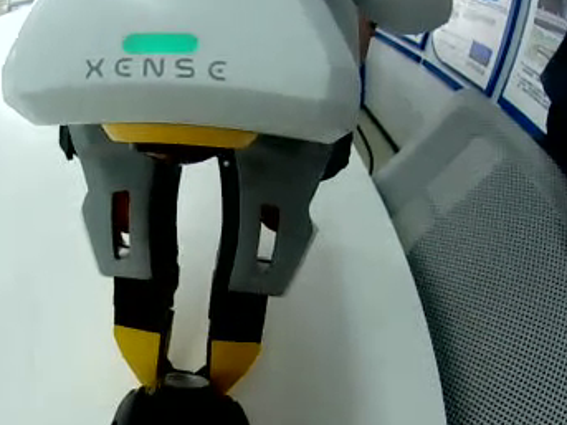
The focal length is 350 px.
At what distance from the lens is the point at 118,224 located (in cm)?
11.9

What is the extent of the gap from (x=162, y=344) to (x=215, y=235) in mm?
115

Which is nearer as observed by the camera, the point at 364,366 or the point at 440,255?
the point at 364,366

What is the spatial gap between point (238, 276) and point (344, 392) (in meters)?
0.10

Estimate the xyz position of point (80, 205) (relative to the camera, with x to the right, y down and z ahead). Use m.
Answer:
(-0.148, -0.010, 0.229)

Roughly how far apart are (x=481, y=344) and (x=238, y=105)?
266mm

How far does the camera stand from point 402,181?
14.44 inches

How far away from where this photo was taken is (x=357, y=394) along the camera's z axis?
0.596 ft

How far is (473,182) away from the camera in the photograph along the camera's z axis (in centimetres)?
30.6

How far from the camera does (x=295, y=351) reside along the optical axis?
191 mm

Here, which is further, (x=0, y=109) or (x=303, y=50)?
(x=0, y=109)

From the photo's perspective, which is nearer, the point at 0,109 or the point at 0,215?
the point at 0,215

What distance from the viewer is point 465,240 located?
11.39 inches

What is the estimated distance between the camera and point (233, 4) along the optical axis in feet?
0.15

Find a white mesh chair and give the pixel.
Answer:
(533,377)

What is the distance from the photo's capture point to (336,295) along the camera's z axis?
233mm

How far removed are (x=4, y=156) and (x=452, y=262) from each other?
42.5 centimetres

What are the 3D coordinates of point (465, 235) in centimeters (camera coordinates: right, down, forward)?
(16.9, 1.0, 29.3)
